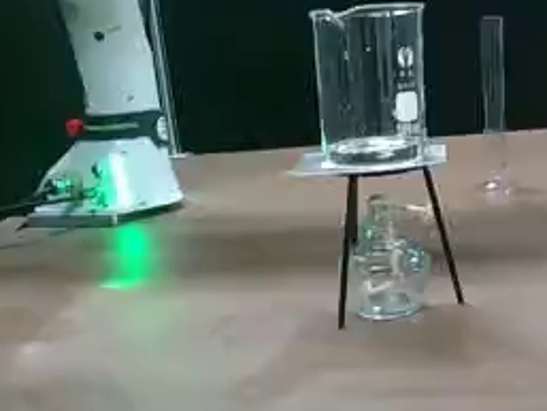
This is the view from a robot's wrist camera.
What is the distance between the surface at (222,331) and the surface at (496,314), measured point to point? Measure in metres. My estimate is 0.230 m.
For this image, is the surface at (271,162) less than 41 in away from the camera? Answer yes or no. no
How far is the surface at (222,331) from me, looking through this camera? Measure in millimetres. That's 697 mm.
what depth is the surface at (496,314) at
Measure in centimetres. 66.3 cm, roughly.
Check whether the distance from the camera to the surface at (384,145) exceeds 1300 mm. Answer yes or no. no
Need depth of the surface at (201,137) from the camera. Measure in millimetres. About 1940 mm from the camera.
